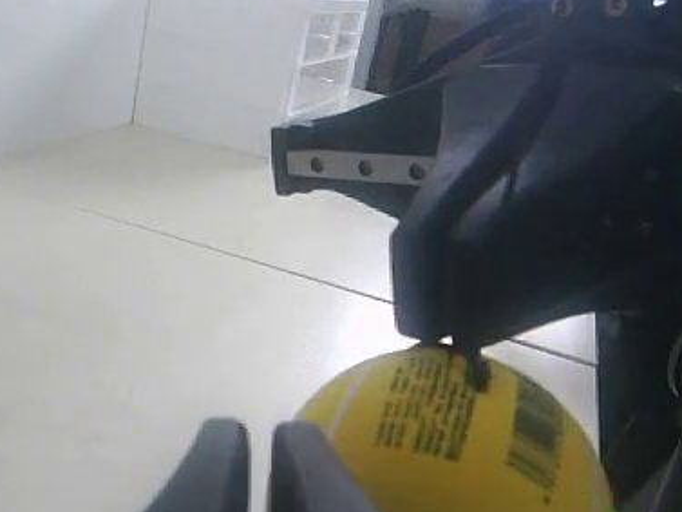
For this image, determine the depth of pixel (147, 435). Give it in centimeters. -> 53.8 centimeters.
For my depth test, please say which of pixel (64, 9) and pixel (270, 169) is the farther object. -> Pixel (270, 169).
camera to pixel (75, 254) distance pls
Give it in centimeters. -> 78.4 centimeters.
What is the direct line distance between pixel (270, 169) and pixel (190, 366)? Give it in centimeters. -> 60.1 centimeters.
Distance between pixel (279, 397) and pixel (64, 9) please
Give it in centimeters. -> 63.8 centimeters.
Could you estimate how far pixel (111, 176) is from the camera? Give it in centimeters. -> 102.6 centimeters.
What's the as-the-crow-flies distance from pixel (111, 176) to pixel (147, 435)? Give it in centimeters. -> 54.9 centimeters.
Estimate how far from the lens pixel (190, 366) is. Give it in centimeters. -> 63.1 centimeters.
